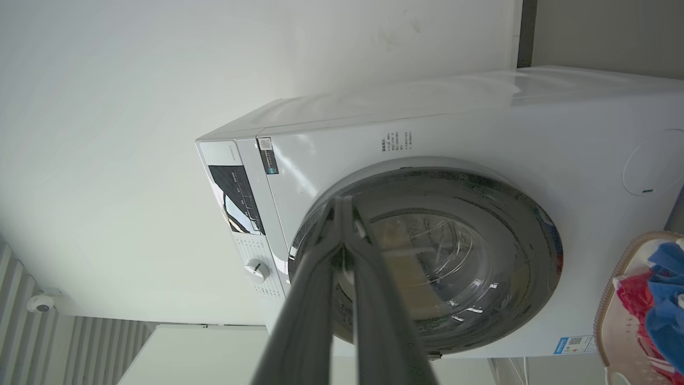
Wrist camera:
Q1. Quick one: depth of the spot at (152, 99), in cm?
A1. 104.4

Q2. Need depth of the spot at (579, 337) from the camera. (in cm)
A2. 57.9

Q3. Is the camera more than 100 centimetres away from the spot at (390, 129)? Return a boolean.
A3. False

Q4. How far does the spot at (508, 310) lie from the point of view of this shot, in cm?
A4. 51.7

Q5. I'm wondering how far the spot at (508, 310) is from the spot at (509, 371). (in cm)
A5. 102.8

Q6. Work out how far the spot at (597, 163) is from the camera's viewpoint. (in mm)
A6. 401

